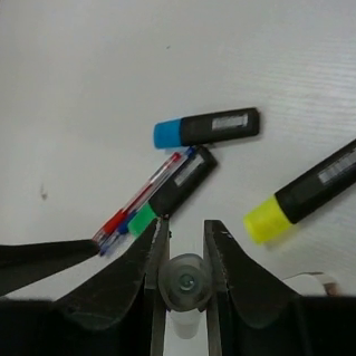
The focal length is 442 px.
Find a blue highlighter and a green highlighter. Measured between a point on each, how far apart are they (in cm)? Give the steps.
Blue highlighter: at (206, 128), depth ≈ 37.4 cm
Green highlighter: at (173, 192), depth ≈ 38.5 cm
Difference across the image ≈ 6.2 cm
Depth difference = 38.5 − 37.4 = 1.1 cm
Total distance = √(difference across the image² + depth difference²) = √(6.2² + 1.1²) = 6.3 cm
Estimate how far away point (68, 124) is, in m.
0.529
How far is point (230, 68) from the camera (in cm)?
38.6
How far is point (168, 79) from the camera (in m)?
0.434
